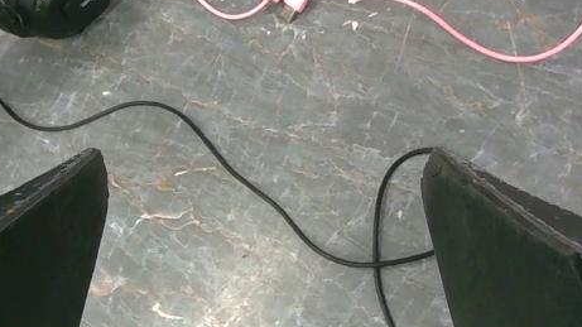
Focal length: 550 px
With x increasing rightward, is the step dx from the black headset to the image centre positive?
Yes
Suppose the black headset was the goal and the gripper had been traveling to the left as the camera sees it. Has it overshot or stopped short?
Stopped short
